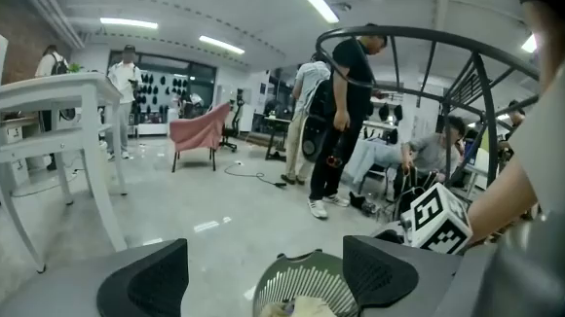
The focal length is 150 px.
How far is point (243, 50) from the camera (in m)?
3.216
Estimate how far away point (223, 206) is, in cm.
107.7
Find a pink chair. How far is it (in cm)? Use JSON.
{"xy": [201, 130], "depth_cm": 160.4}
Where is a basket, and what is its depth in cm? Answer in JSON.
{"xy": [283, 290], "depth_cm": 39.7}
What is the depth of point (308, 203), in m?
1.286
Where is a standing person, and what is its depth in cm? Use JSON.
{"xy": [344, 114], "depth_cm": 87.5}
